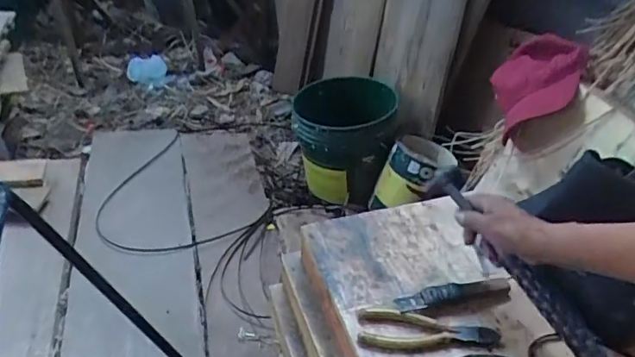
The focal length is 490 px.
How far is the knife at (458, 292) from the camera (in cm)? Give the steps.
Opposite edges: (393, 303), (509, 283)
Physical span across the line of sight: about 15.5 cm
Span in the image = sqrt((509 - 393)^2 + (303 - 283)^2) = 118 px
Distance from the camera = focal length * physical span / span in the image = 490 * 15.5 / 118 = 64.4 cm
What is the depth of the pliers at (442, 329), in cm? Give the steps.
Opposite edges: (359, 318), (500, 335)
Physical span across the line of sight: about 17.5 cm
Span in the image = sqrt((500 - 359)^2 + (335 - 318)^2) = 142 px
Distance from the camera = focal length * physical span / span in the image = 490 * 17.5 / 142 = 60.4 cm
